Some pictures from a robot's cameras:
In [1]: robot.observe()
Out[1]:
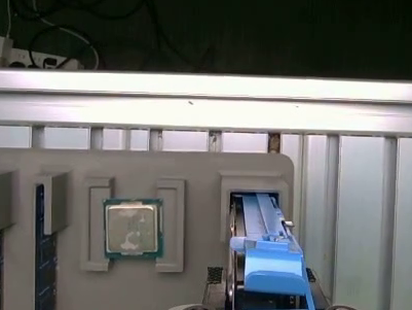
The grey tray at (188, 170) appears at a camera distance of 10.6 inches.
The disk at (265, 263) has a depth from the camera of 5.1 inches.
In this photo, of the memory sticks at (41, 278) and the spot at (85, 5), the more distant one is the spot at (85, 5).
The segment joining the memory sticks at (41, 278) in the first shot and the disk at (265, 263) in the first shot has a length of 7.1 inches.
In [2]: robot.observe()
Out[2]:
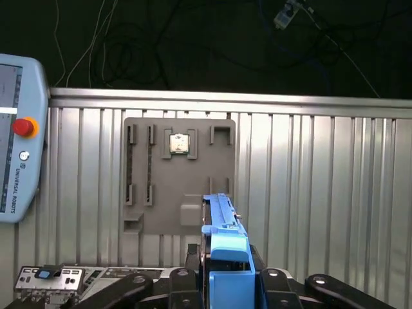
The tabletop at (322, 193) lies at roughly 19.1 inches from the camera.
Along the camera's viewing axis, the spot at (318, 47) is 51.3 inches out.
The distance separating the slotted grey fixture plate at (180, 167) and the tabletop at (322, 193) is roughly 10.9 inches.
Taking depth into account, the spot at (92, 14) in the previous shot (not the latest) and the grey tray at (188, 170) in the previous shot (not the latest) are 38.2 inches apart.
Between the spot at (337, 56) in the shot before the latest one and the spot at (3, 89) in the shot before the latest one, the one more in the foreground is the spot at (3, 89) in the shot before the latest one.
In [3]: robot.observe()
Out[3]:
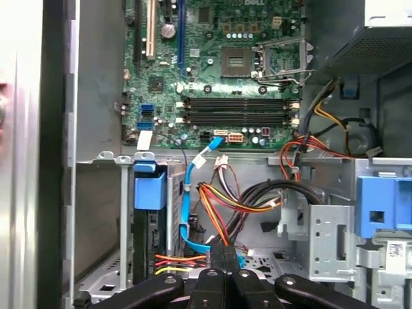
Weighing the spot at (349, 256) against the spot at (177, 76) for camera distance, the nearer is the spot at (349, 256).
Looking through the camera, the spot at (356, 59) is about 10.4 inches away.
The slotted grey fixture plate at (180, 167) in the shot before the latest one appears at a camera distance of 18.6 inches.
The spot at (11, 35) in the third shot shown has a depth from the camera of 15.2 inches.
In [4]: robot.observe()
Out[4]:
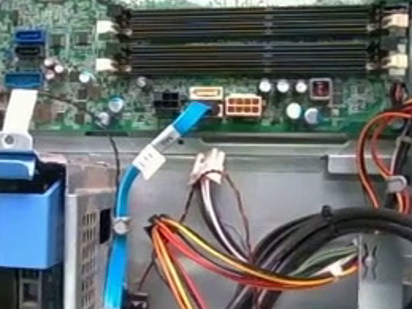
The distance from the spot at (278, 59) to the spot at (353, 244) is 4.1 inches.
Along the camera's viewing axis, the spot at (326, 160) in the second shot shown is 19.1 inches out.
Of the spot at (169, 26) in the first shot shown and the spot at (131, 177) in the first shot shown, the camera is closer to the spot at (131, 177) in the first shot shown.
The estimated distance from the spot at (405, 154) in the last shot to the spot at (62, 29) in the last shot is 7.7 inches.
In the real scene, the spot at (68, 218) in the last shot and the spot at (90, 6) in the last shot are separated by 6.8 inches, point to point.
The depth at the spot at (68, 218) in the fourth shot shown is 8.8 inches.
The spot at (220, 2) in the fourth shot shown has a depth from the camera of 14.0 inches.
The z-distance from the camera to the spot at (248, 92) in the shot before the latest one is 13.7 inches.
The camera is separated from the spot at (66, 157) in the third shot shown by 8.1 inches.
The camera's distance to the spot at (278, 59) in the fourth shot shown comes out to 13.6 inches.
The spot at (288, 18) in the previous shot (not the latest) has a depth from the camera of 13.4 inches.
